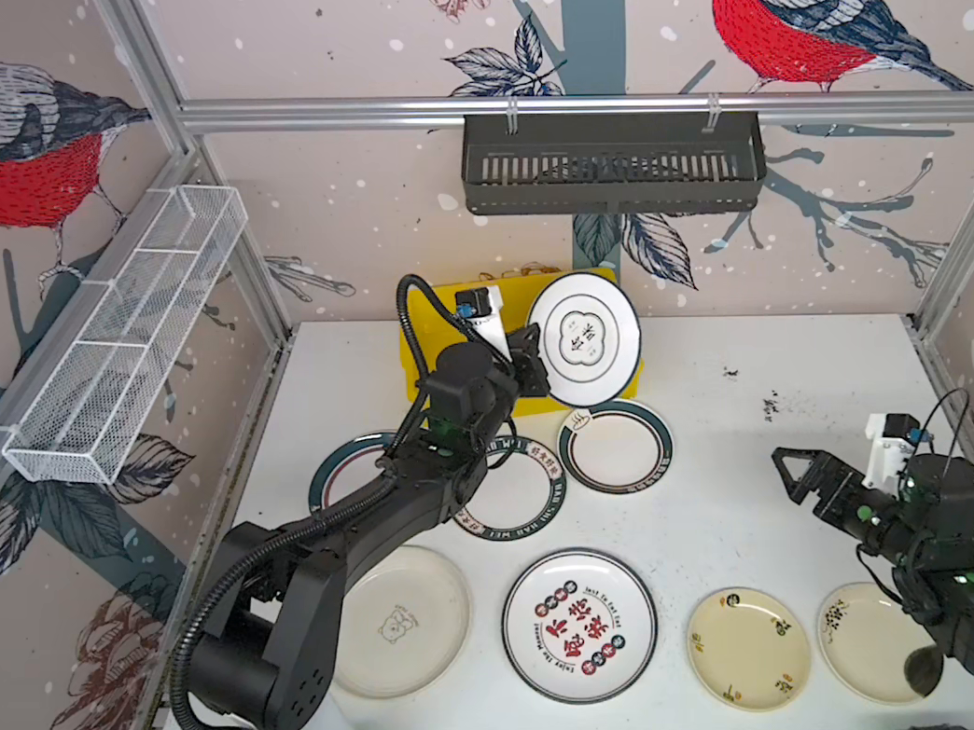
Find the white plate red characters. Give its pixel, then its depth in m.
(579, 626), 0.878 m
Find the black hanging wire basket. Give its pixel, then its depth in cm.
(712, 160), 97.9 cm
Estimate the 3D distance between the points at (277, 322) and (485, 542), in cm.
62.1
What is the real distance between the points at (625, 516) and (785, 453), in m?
0.28
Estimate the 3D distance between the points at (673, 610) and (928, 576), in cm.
35.9
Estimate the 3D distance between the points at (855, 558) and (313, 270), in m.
0.99
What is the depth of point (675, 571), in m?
0.94
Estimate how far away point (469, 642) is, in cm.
85.7
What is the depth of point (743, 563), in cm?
94.6
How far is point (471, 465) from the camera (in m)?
0.69
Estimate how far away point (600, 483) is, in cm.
101.6
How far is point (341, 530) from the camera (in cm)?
52.3
